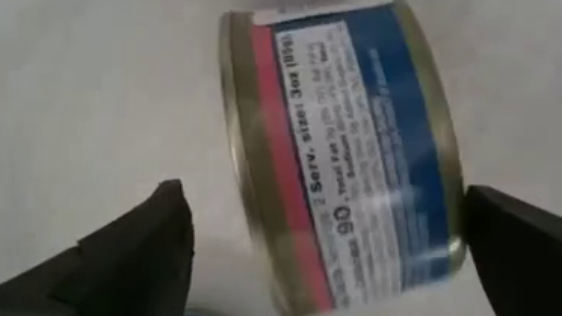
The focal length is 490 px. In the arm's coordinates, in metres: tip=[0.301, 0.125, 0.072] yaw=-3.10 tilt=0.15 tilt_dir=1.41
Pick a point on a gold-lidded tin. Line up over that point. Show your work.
Gold-lidded tin: at (336, 108)
Where the gripper would land: (335, 203)
Error right in the image ≈ -0.001 m
Error up in the image ≈ 0.024 m
Image right, in the arm's axes = (cos(yaw), sin(yaw)) = (cos(-3.10), sin(-3.10)) = (-0.999, -0.042)
Image up, in the arm's axes = (-sin(yaw), cos(yaw)) = (0.042, -0.999)
Move = error right · image right + error up · image up = -0.001 · (-0.999, -0.042) + 0.024 · (0.042, -0.999) = (0.002, -0.024) m
Target = tip + move = (0.301, 0.125) + (0.002, -0.024) = (0.303, 0.101) m
Length of the move = √(0.002² + (-0.024)²) = 0.024 m
Lined up before the move (within 0.02 m)? 0.024 ≥ 0.02, so no
